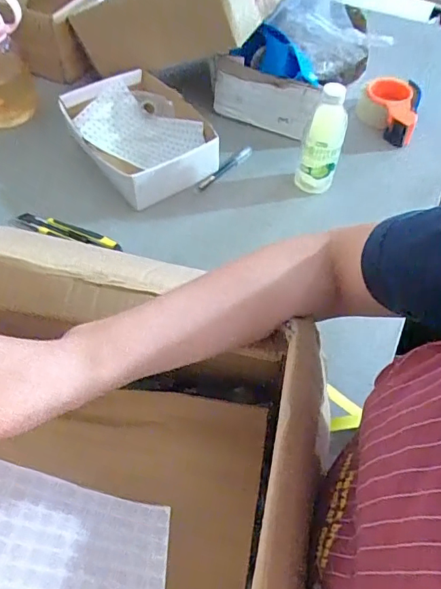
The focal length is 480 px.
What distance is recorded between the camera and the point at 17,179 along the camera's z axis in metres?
0.855

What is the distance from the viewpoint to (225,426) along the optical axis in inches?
17.14

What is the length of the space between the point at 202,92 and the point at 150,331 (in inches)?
26.26

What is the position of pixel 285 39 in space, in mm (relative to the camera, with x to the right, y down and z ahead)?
(108, -420, 786)

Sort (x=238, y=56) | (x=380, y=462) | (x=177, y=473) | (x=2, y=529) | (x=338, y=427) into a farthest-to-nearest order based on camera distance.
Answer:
(x=238, y=56) → (x=338, y=427) → (x=177, y=473) → (x=2, y=529) → (x=380, y=462)

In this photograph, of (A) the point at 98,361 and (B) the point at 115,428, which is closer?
(A) the point at 98,361

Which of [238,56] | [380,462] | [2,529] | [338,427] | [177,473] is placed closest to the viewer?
[380,462]

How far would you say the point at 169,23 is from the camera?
931 millimetres

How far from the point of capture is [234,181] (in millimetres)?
771

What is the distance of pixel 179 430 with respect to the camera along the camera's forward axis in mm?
434

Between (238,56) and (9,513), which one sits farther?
(238,56)

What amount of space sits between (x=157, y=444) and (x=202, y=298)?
0.156m

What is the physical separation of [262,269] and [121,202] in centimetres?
42.7

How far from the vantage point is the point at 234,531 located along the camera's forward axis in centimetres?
39.6

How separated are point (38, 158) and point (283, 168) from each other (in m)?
0.448

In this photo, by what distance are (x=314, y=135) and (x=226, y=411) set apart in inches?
16.51

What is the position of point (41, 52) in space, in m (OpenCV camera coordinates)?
(-0.321, -0.435, 0.866)

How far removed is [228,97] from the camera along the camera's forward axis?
0.830m

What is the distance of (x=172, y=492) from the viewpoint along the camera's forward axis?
1.343 feet

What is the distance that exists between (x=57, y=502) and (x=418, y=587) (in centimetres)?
23.7

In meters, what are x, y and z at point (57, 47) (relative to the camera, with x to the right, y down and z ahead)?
(-0.288, -0.435, 0.850)

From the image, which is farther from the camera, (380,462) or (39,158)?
(39,158)

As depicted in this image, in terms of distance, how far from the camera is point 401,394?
0.272 meters
